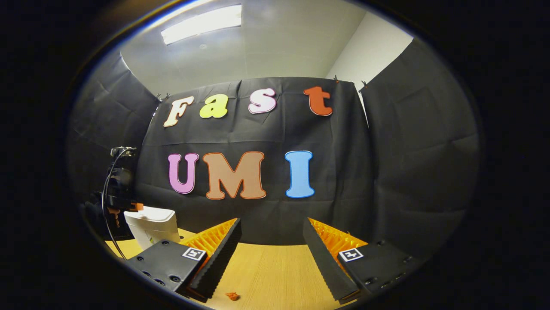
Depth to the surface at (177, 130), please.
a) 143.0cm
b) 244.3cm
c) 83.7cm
c)
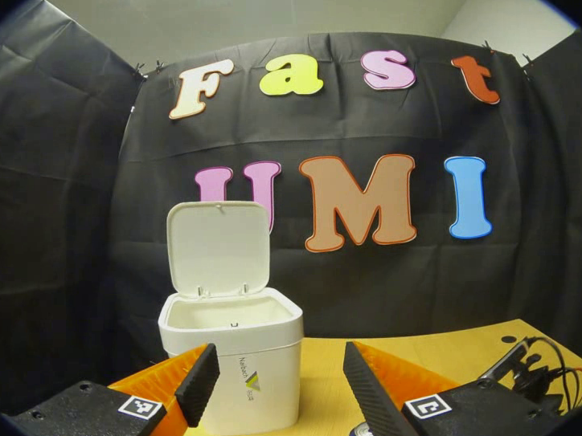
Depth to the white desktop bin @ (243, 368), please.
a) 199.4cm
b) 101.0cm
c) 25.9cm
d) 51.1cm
c)
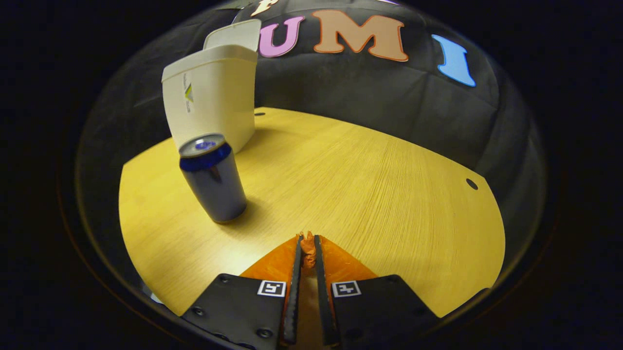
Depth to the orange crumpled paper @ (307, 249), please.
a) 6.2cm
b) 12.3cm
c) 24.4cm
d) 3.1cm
b)
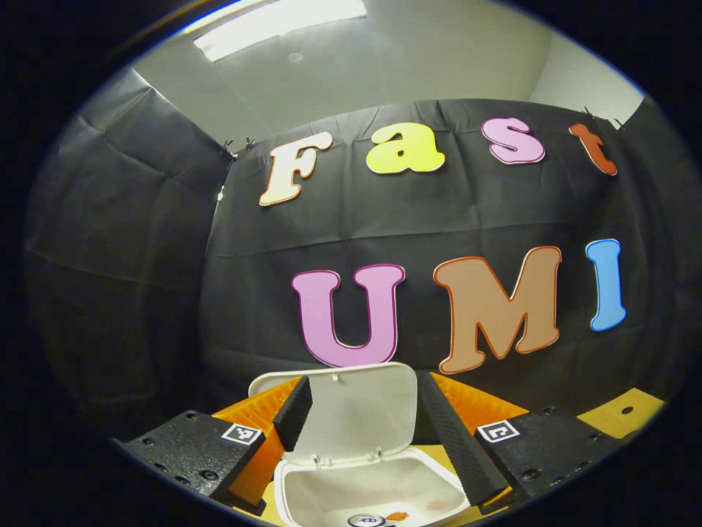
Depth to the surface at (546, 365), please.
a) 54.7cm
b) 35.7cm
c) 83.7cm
b)
